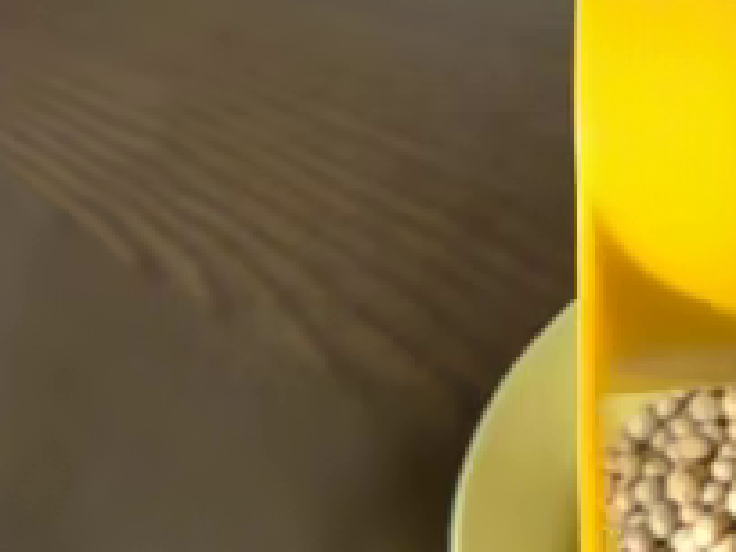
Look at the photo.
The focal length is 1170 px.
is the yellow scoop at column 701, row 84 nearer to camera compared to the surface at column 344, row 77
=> yes
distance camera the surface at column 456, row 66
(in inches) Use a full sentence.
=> From the viewpoint of this photo, the surface at column 456, row 66 is 18.4 in away.
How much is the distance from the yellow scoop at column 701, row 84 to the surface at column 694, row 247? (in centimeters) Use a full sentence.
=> distance from the yellow scoop at column 701, row 84 to the surface at column 694, row 247 is roughly 1.6 cm
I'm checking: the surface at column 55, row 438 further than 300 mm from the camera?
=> yes
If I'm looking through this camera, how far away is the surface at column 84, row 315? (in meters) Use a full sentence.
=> From the lens, the surface at column 84, row 315 is about 0.519 m away.
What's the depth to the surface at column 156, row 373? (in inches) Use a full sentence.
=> The distance between the lens and the surface at column 156, row 373 is 18.7 in.
